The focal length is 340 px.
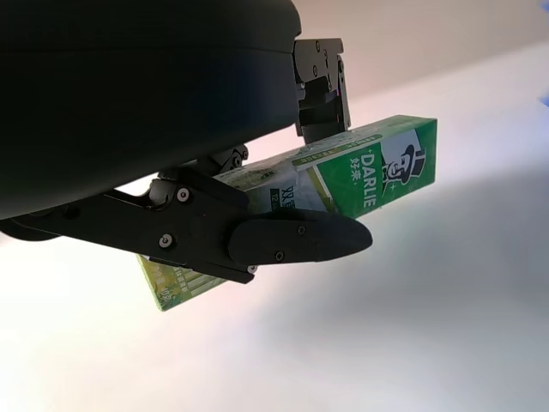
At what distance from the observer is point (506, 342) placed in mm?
129

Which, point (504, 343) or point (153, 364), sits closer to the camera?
point (504, 343)

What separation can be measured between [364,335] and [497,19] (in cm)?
43.9

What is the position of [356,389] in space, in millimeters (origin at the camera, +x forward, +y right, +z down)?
(137, 34, 76)

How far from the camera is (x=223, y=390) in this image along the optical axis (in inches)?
6.25

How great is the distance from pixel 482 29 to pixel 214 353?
467 millimetres

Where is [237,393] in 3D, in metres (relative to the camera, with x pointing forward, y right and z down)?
(0.155, -0.017, 0.089)

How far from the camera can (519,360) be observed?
12.3 centimetres

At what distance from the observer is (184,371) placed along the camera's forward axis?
17.6cm

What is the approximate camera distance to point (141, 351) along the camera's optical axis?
0.649ft

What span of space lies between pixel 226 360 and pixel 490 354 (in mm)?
118

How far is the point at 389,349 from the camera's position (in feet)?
0.476

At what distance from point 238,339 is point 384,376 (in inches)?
3.02

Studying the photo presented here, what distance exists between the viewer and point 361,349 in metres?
0.150

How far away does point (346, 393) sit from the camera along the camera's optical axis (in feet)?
0.449
